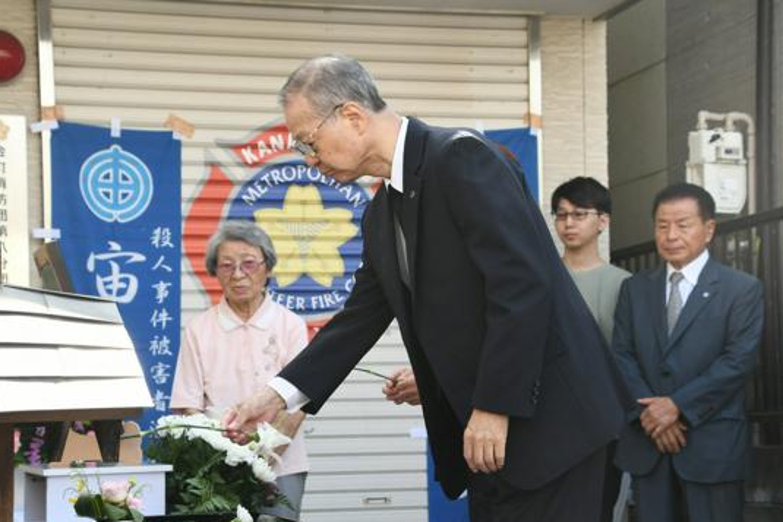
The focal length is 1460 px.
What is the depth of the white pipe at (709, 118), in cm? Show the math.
Opposite edges: (696, 118), (725, 118)
True span ≈ 20.3 cm
Span in pixels = 725 − 696 = 29 px
Depth = focal length × true span / span in pixels = 1460 × 20.3 / 29 = 1022.0 cm
